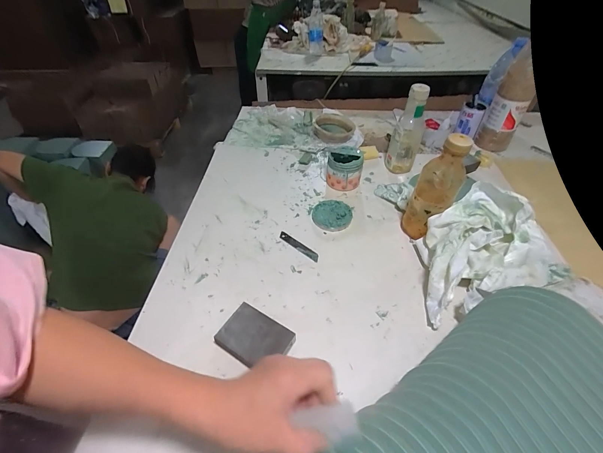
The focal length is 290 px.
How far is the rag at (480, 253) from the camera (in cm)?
50.5
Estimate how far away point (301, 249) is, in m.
0.573
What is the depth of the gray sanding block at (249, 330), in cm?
43.2
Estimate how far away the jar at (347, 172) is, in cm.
69.5
